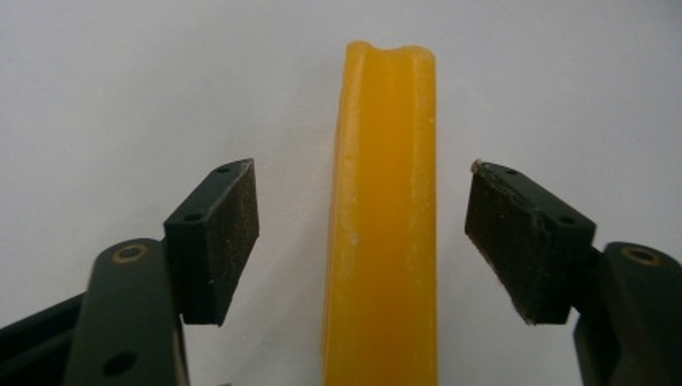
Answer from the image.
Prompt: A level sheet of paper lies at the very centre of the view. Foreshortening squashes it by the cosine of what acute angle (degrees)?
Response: 13

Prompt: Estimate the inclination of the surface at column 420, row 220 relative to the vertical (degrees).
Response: 86

